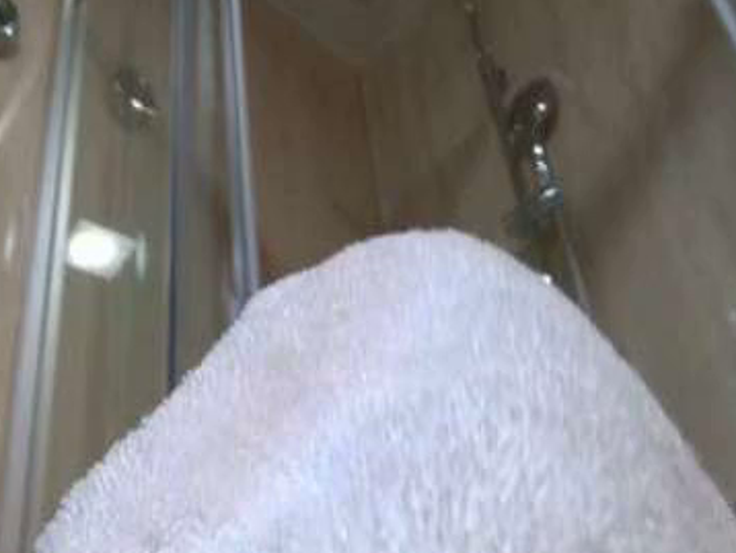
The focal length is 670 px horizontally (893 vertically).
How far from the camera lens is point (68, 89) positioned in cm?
106.1

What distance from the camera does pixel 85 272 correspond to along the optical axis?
891mm

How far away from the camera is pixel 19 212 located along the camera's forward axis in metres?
0.960

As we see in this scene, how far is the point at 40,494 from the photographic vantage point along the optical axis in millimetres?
792

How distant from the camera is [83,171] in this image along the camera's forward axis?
98.1 centimetres

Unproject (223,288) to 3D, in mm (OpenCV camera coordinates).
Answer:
(-133, 8, 597)

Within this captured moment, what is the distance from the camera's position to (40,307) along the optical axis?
898 millimetres

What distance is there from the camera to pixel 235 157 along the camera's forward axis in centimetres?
63.7

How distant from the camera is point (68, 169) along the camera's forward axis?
0.989 metres

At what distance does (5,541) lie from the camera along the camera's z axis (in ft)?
2.536
